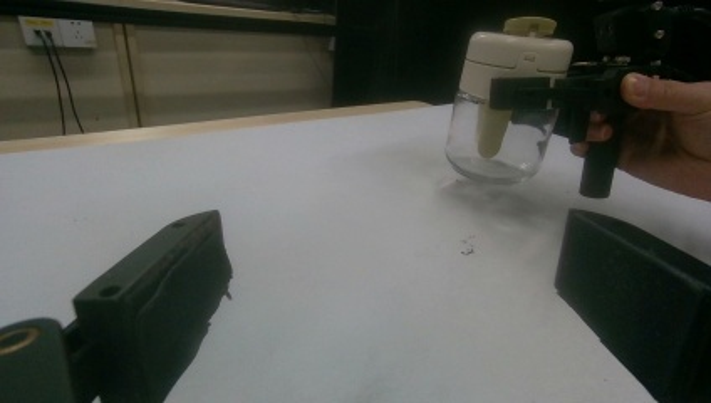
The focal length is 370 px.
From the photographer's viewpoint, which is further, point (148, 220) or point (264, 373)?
point (148, 220)

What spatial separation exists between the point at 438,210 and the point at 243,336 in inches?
7.97

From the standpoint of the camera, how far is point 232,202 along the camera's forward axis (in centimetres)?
29.3

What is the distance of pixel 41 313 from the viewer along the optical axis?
181 mm

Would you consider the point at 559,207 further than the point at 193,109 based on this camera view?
No

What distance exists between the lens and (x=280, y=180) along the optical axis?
1.102ft

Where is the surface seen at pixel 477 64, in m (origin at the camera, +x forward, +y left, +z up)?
(0.288, -0.096, 0.109)

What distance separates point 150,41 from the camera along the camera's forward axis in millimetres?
1289

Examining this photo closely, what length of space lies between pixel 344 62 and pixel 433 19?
0.552 metres

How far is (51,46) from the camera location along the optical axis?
110.4 cm

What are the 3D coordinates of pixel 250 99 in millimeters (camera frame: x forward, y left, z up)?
(1640, 474, 460)

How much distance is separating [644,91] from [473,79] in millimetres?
113

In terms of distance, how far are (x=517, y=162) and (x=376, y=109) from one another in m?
0.409

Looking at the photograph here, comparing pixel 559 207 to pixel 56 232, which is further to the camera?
pixel 559 207

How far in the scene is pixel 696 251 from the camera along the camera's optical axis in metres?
0.322

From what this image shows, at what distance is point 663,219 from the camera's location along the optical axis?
1.219ft

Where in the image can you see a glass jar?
(502, 141)

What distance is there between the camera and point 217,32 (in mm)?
1417
